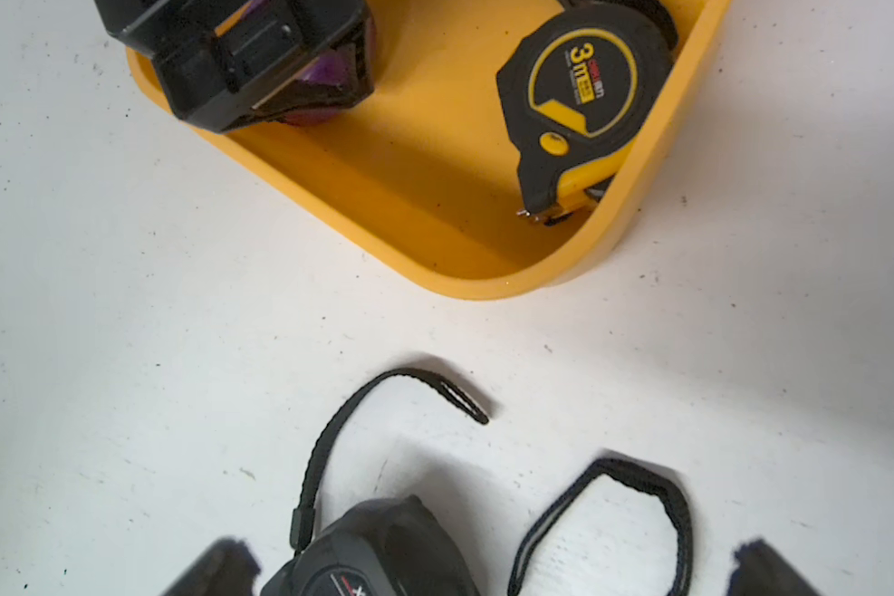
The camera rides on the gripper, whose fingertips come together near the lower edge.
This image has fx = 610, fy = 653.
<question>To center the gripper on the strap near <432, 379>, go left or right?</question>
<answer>left</answer>
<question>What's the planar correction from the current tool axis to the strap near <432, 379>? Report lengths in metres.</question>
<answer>left 0.020 metres and down 0.072 metres</answer>
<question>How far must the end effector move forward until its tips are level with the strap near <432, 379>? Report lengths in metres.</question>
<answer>0.130 metres</answer>
